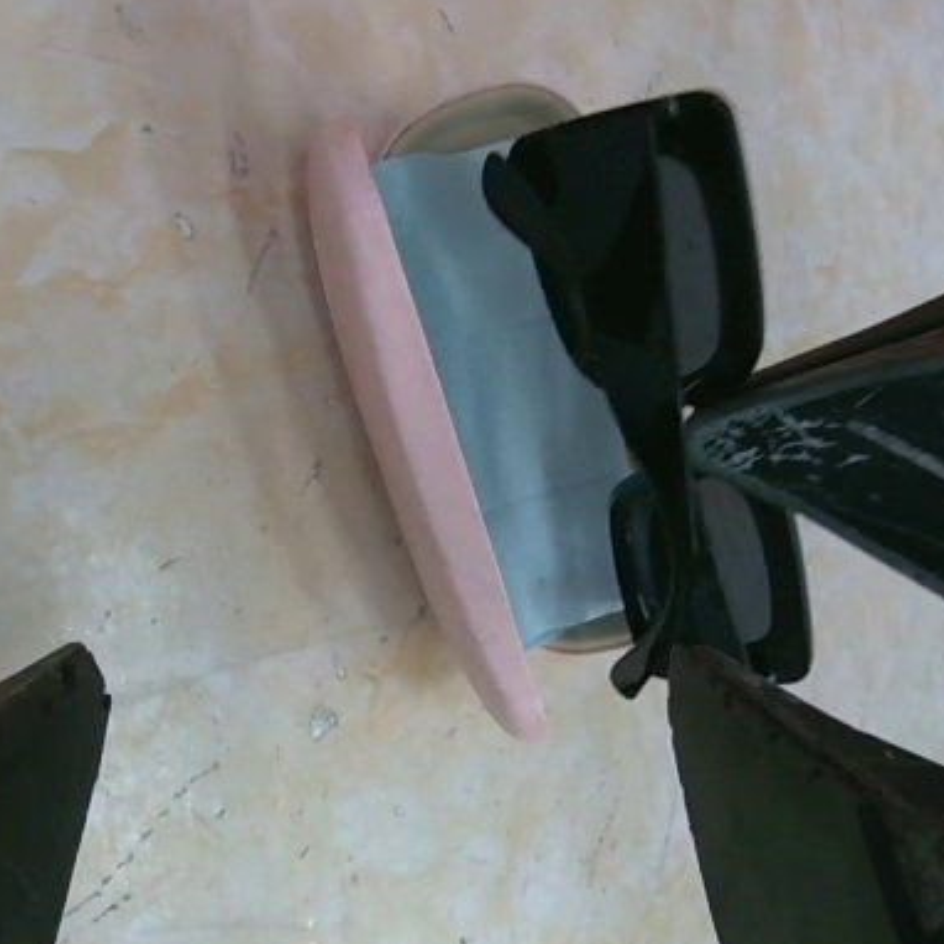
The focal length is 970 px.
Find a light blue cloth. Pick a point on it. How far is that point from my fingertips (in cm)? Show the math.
Where the fingertips would meet: pixel (386, 672), depth ≈ 14.9 cm
Light blue cloth: pixel (535, 428), depth ≈ 27.5 cm
Forward = object depth - fingertip depth = 27.5 - 14.9 = 12.6 cm
Right of the fingertips ≈ 4.3 cm
Down from the fingertips ≈ -5.3 cm
Distance = √(forward² + right² + down²) = √(12.6² + 4.3² + (-5.3)²) = 14.3 cm
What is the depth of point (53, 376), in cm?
21.0
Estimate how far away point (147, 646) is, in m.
0.23
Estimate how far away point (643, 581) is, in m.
0.24
